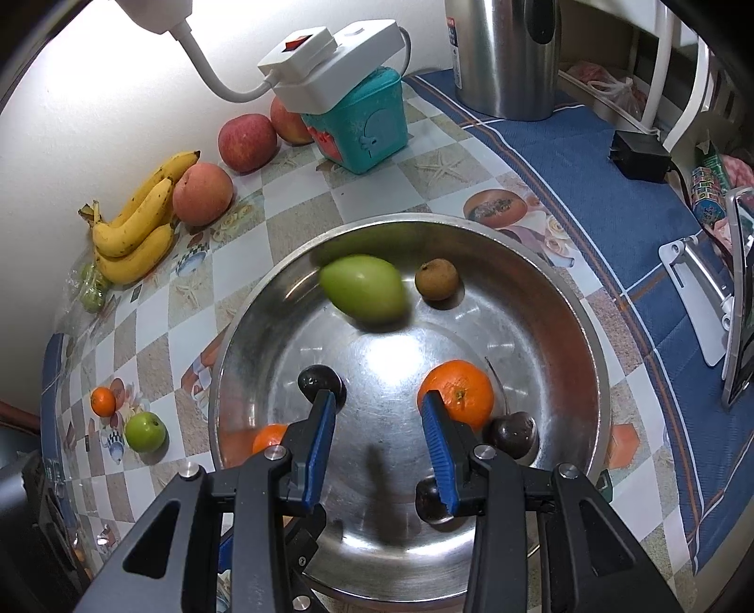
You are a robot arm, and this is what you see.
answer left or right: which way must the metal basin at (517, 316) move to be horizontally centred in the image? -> Left
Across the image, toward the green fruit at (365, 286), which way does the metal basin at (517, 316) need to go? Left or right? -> Left
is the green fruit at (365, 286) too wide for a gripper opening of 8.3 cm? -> No
